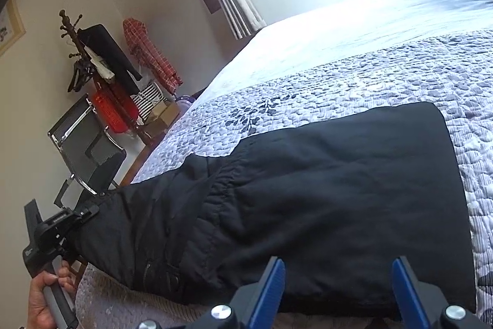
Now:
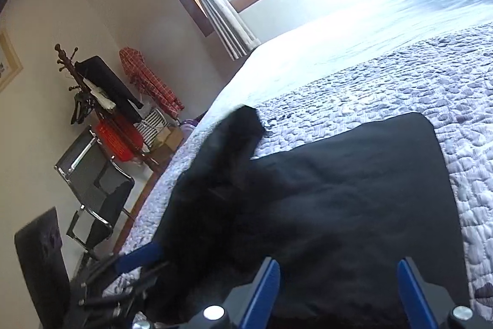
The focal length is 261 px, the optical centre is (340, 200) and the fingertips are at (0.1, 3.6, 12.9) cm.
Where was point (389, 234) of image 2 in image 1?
[402, 214]
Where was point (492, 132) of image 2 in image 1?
out of view
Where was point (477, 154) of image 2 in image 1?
[484, 148]
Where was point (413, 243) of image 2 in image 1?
[424, 228]
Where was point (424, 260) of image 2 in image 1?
[434, 244]
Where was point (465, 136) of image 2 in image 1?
[473, 131]
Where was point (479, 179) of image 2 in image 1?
[485, 173]
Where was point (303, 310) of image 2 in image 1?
[307, 286]
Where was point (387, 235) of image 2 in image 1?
[400, 216]
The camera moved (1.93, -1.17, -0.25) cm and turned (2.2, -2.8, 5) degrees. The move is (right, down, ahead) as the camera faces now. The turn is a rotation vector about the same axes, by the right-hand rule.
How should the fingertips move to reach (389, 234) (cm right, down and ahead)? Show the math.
Same point in image 1: (402, 214)
Lens distortion: small
Corrected for the turn = (402, 214) rotated by (-2.2, 2.8, -5) degrees = (417, 218)
Disparity in x = 417 - 389 = 28 px
Pixels from centre = 417 - 340 = 77 px
Depth = (focal length * move right - pixels from centre * move ahead) / disparity = (261 * 1.93 - 77 * (-0.25)) / 28 = (503.73 - (-19.25)) / 28 = 522.98 / 28 = 18.7 cm
Right of the camera = (x - centre x) * depth / focal length = (389 - 340) * 18.7 / 261 = 3.5 cm
Down from the camera = (y - centre y) * depth / focal length = (234 - 200) * 18.7 / 261 = 2.4 cm
From the fingertips = (right, down, depth) - fingertips = (3.5, 2.4, 18.7) - (0.1, 3.6, 12.9) = (3.4, -1.2, 5.8) cm
Between the fingers? no
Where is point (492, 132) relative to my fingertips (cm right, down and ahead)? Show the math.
Same point in image 1: out of view, so can't triangulate
Estimated depth: about 25.4 cm
Right of the camera: about 17.4 cm
Down from the camera: about -7.8 cm
From the fingertips = (right, down, depth) - fingertips = (17.4, -7.8, 25.4) - (0.1, 3.6, 12.9) = (17.3, -11.4, 12.5) cm
Between the fingers? no
